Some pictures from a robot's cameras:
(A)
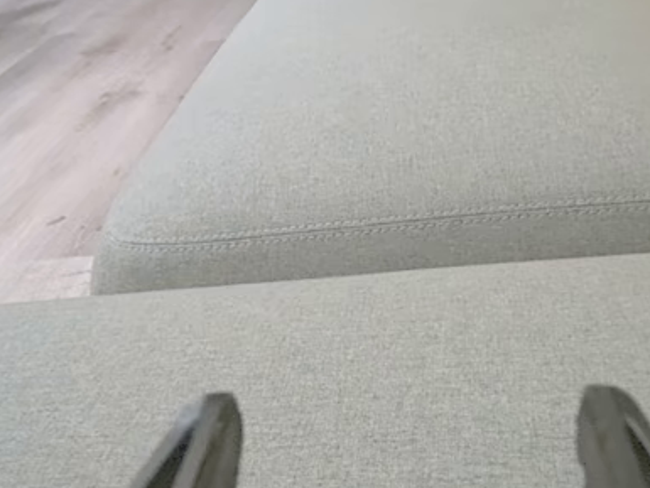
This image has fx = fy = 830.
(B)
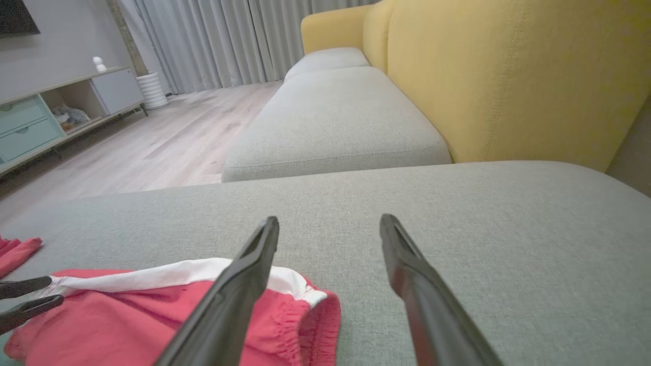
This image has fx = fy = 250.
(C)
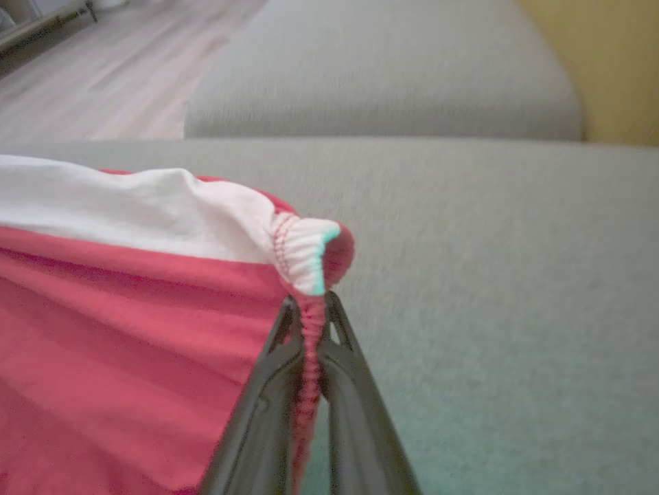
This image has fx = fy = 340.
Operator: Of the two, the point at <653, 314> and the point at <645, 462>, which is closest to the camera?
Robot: the point at <645, 462>
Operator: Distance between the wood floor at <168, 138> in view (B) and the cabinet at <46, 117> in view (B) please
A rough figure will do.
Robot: 798 mm
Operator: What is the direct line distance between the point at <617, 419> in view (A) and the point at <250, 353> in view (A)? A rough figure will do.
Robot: 308 mm
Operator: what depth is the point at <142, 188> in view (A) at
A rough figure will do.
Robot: 685 mm
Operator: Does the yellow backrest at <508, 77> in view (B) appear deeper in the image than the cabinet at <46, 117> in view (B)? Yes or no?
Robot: no
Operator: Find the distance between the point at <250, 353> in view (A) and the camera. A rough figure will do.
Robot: 395 mm
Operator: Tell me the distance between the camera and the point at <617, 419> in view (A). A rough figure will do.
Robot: 96 mm
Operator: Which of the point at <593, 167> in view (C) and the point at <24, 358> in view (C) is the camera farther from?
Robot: the point at <593, 167> in view (C)
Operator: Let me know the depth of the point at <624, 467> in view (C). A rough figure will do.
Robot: 129 mm
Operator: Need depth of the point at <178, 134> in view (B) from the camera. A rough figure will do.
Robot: 1968 mm
